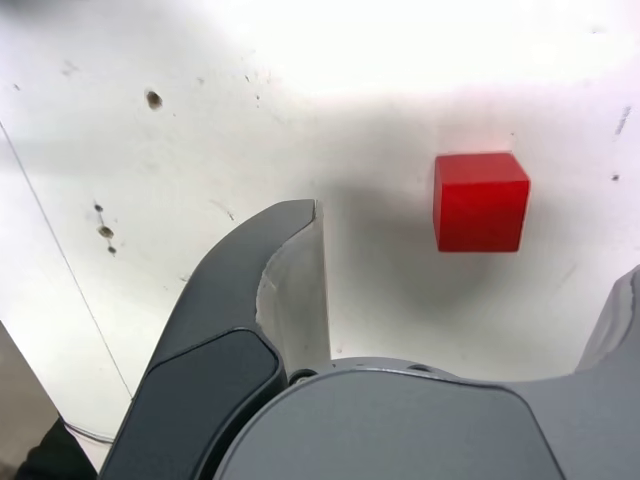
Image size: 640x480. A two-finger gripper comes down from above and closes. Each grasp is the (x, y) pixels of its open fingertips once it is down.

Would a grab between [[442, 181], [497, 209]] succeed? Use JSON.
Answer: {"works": false, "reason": "too_narrow"}

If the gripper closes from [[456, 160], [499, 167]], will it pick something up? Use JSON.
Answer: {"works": false, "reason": "too_narrow"}

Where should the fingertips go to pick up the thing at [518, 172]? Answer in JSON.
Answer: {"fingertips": [[414, 194], [532, 190]]}

